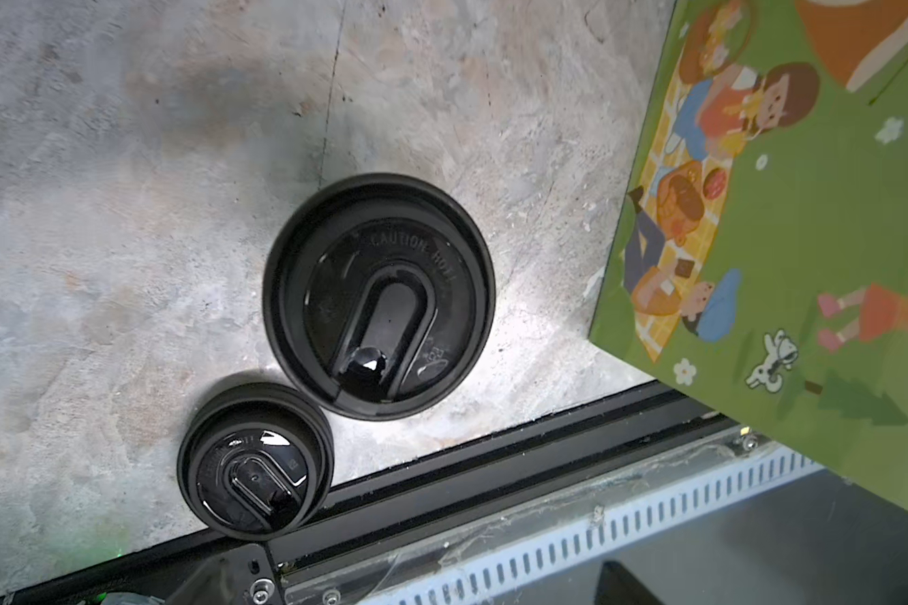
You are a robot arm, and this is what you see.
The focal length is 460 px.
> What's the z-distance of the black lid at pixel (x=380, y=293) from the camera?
It's roughly 6.2 inches from the lens.
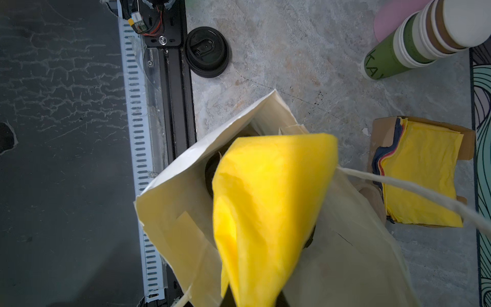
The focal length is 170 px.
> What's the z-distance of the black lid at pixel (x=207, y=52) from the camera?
It's roughly 13.5 inches from the lens.
